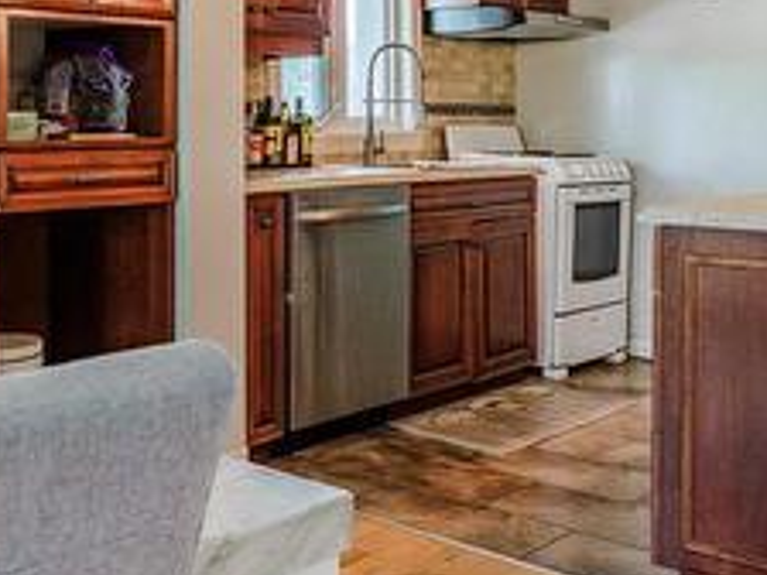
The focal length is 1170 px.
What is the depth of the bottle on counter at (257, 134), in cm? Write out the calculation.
Edges: (258, 101), (255, 168)
True span ≈ 25.0 cm
Apparent span = sqrt((258 - 255)^2 + (168 - 101)^2) = 67 px
Distance = focal length * true span / apparent span = 1170 * 25.0 / 67 = 436.6 cm
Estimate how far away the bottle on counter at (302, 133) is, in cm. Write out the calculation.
Edges: (304, 101), (302, 167)
True span ≈ 25.4 cm
Apparent span = sqrt((304 - 302)^2 + (167 - 101)^2) = 66 px
Distance = focal length * true span / apparent span = 1170 * 25.4 / 66 = 450.3 cm
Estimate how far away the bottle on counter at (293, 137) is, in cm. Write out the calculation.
Edges: (295, 111), (295, 166)
True span ≈ 21.3 cm
Apparent span = 166 - 111 = 55 px
Distance = focal length * true span / apparent span = 1170 * 21.3 / 55 = 453.1 cm
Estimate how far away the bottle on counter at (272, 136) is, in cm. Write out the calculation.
Edges: (270, 96), (270, 167)
True span ≈ 26.9 cm
Apparent span = 167 - 96 = 71 px
Distance = focal length * true span / apparent span = 1170 * 26.9 / 71 = 443.3 cm
